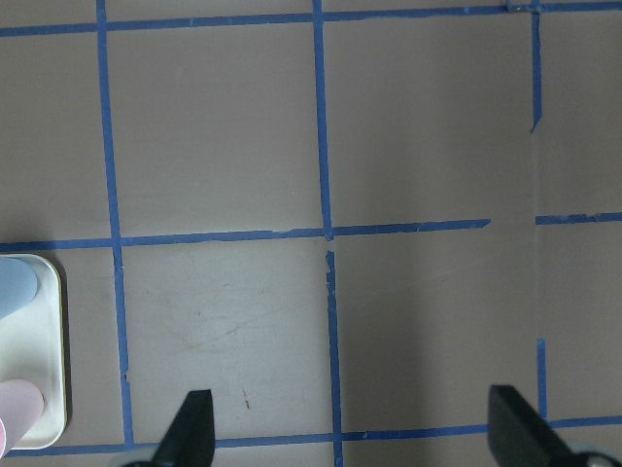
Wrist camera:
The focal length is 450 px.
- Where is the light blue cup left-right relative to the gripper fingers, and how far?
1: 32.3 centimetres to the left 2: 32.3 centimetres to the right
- 1
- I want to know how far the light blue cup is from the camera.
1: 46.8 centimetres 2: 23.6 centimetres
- 1
